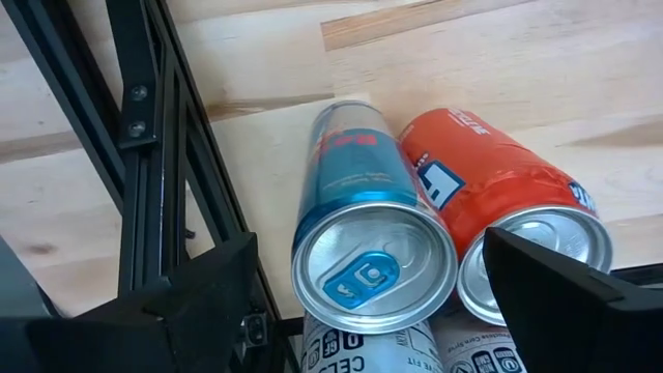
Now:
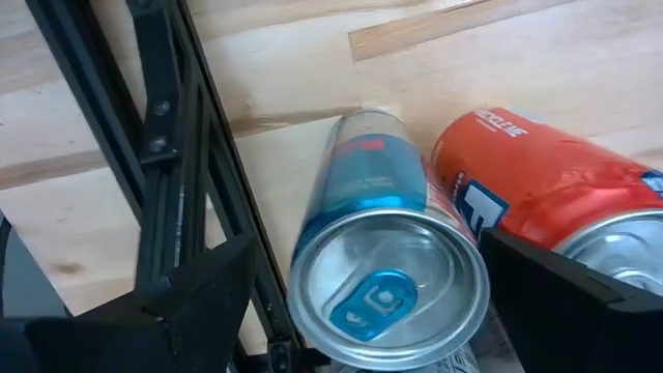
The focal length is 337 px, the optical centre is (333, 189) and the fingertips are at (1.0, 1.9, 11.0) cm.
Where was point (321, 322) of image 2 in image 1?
[315, 293]
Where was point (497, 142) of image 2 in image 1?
[464, 135]
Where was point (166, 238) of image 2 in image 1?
[148, 224]
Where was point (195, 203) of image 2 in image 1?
[175, 187]
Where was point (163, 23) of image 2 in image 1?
[138, 10]
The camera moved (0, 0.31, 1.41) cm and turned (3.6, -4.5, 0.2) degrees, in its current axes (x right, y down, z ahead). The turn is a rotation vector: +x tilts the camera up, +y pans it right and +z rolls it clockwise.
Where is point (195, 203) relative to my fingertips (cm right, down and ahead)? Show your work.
Match in image 1: (175, 187)
Lens distortion: small
Without the rotation = (175, 187) rotated by (-3.6, 4.5, -0.2) degrees = (206, 208)
Shift in x = 206 - 195 = 11 px
Pixels from centre = 206 - 333 = -127 px
Depth = (focal length × move right - pixels from centre × move ahead) / shift = (337 × 0 - (-127) × 1.41) / 11 = (0 - (-179.07)) / 11 = 179.07 / 11 = 16.3 cm
Right of the camera = (x - centre x) × depth / focal length = (195 - 333) × 16.3 / 337 = -6.7 cm
Down from the camera = (y - centre y) × depth / focal length = (203 - 189) × 16.3 / 337 = 0.7 cm
From the fingertips = (right, down, depth) - fingertips = (-6.7, 0.7, 16.3) - (1.0, 1.9, 11.0) = (-7.7, -1.2, 5.3) cm
Would closing now pinch that exact spot? no
